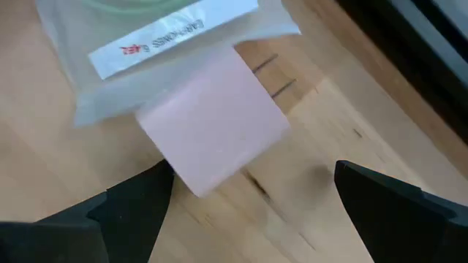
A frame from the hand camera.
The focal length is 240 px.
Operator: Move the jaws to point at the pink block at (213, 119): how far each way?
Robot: Left 17 millimeters, up 31 millimeters
